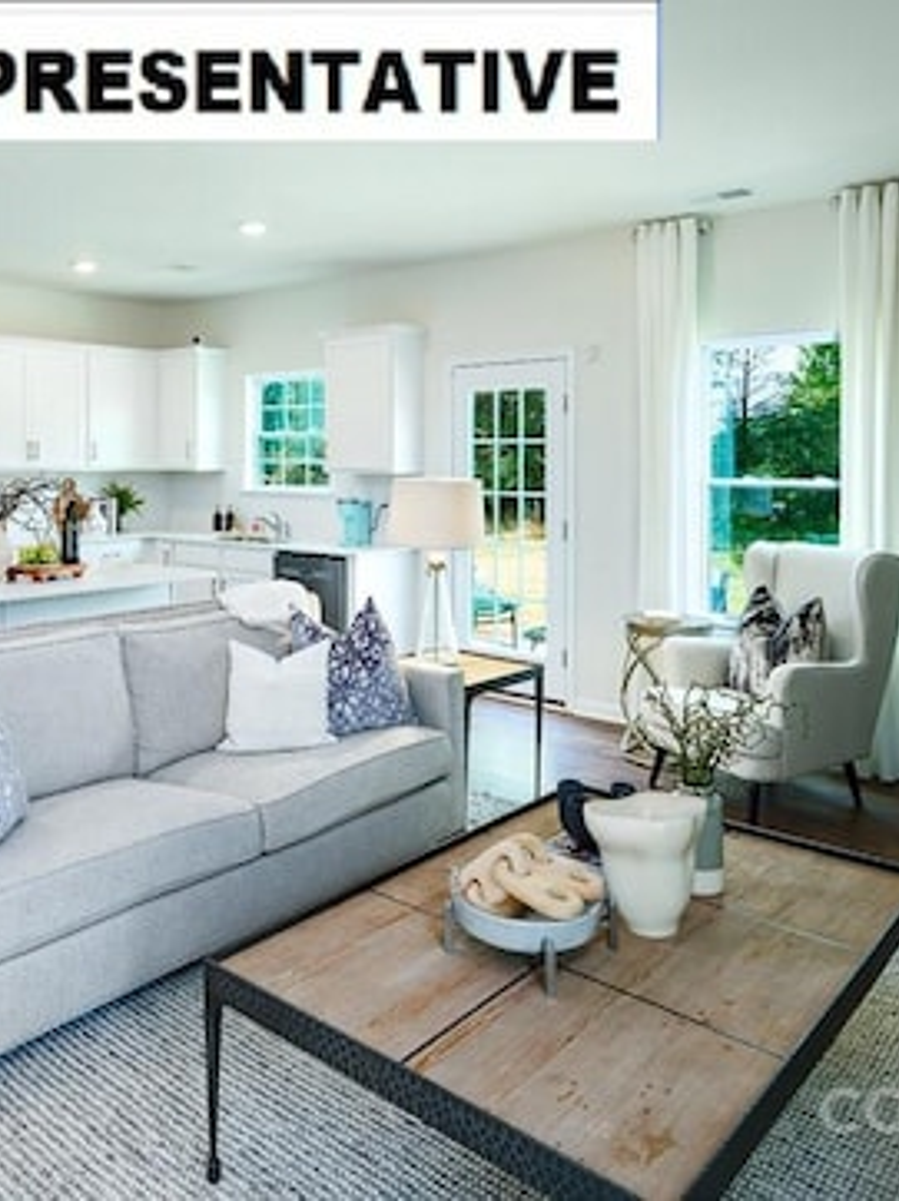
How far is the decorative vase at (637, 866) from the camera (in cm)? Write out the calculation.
Edges: (643, 791), (643, 938)
Actual size ≈ 27.0 cm
Size in pixels = 938 − 791 = 147 px
Focal length ≈ 1070 px
Distance = focal length × actual size / size in pixels = 1070 × 27.0 / 147 = 196.5 cm
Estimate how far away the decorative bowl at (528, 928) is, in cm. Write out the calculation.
Edges: (449, 916), (606, 926)
Actual size ≈ 27.8 cm
Size in pixels = √((606 − 449)² + (926 − 916)²) = 157 px
Distance = focal length × actual size / size in pixels = 1070 × 27.8 / 157 = 189.5 cm
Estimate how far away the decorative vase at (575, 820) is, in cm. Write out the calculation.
Edges: (554, 791), (636, 791)
Actual size ≈ 17.8 cm
Size in pixels = 636 − 554 = 82 px
Distance = focal length × actual size / size in pixels = 1070 × 17.8 / 82 = 232.3 cm
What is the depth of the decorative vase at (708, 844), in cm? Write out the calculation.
Edges: (708, 790), (708, 898)
Actual size ≈ 22.2 cm
Size in pixels = 898 − 790 = 108 px
Distance = focal length × actual size / size in pixels = 1070 × 22.2 / 108 = 219.9 cm
